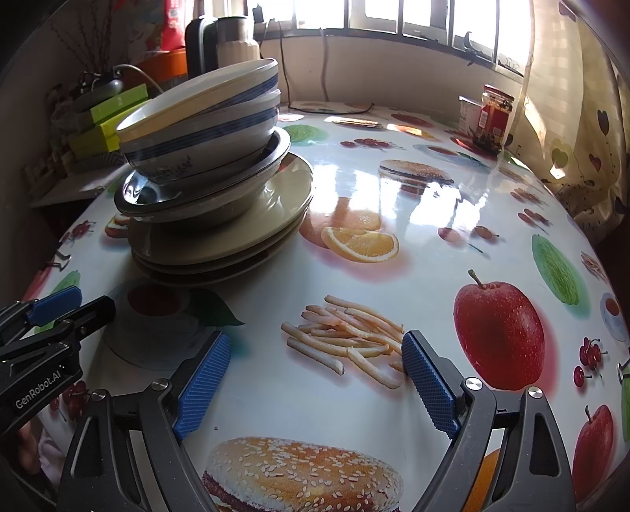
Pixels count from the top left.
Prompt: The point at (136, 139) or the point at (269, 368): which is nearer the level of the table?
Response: The point at (269, 368).

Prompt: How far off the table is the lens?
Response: 0.115 m.

